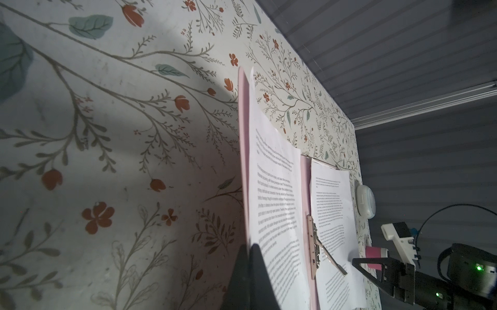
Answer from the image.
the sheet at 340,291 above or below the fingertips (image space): below
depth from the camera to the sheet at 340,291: 13.8 inches
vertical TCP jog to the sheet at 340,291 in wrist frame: 11.7 inches down
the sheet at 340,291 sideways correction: 7.4 inches right
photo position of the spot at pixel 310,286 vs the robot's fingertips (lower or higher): lower
